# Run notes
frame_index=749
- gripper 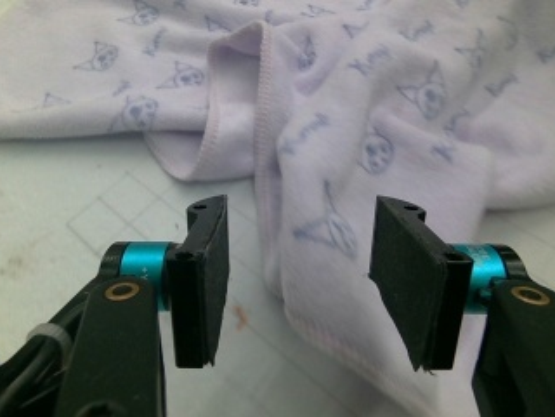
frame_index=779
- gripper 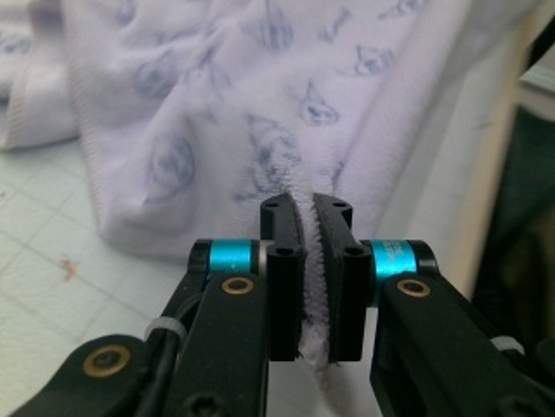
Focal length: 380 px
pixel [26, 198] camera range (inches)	6.8
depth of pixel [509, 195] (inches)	12.4
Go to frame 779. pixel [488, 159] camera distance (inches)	7.9
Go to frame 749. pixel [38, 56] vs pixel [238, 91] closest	pixel [238, 91]
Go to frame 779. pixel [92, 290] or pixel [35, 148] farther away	pixel [35, 148]
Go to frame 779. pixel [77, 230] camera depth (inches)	6.5
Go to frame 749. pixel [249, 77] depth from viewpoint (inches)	8.2
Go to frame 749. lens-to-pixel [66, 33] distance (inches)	10.1
